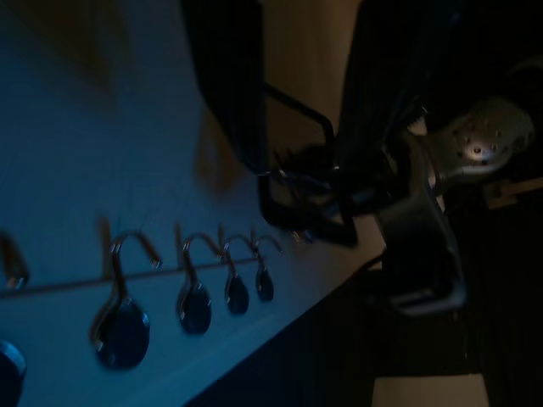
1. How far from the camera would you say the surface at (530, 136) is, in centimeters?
approx. 28.0 centimeters
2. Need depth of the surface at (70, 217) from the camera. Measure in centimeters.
approx. 10.4 centimeters
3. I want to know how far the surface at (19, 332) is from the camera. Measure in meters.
approx. 0.086 meters
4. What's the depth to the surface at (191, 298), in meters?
approx. 0.149 meters
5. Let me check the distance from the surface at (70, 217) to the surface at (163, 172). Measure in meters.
approx. 0.049 meters
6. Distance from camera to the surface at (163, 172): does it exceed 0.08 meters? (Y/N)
Y
